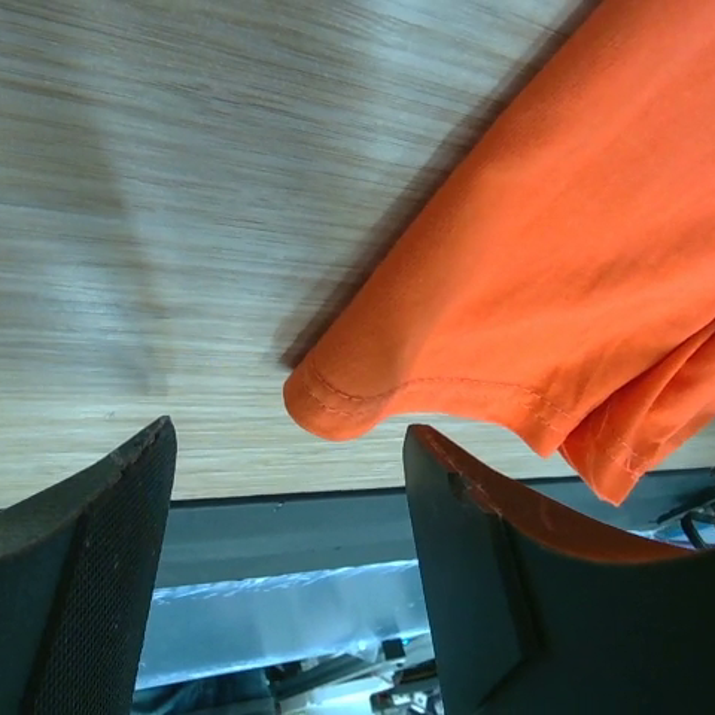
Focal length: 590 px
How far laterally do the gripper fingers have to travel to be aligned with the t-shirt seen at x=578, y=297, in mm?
Looks like 72 millimetres right.
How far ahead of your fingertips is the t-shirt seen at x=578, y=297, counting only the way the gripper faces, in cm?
Something like 2.3 centimetres.
